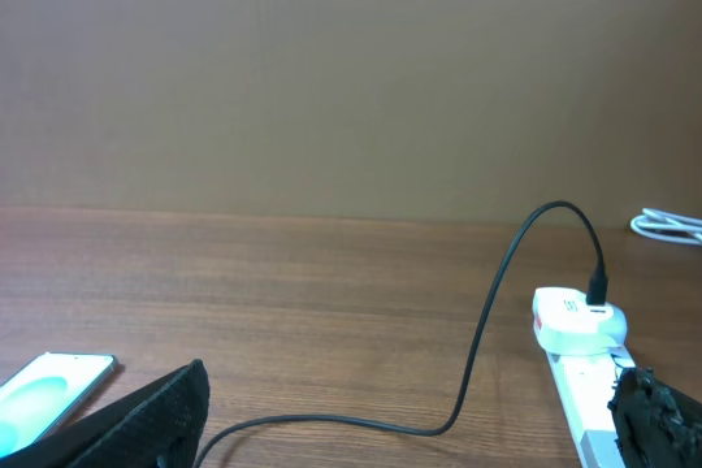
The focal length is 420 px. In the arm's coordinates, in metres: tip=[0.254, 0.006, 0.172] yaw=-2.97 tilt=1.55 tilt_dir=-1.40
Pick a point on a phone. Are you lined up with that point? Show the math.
Phone: pixel (44, 391)
Spot straight below the gripper: below the image
Offset right in the image ≈ -0.274 m
Offset up in the image ≈ 0.161 m
Image right, in the arm's axes = (cos(yaw), sin(yaw)) = (cos(-2.97), sin(-2.97)) = (-0.985, -0.171)
Image up, in the arm's axes = (-sin(yaw), cos(yaw)) = (0.171, -0.985)
Move = offset right × image right + offset up × image up = -0.274 × (-0.985, -0.171) + 0.161 × (0.171, -0.985) = (0.297, -0.112) m
Target = tip + move = (0.254, 0.006) + (0.297, -0.112) = (0.551, -0.106) m
Distance to move = √(0.297² + (-0.112)²) = 0.317 m
Lined up (within 0.02 m)? 0.317 ≥ 0.02, so no
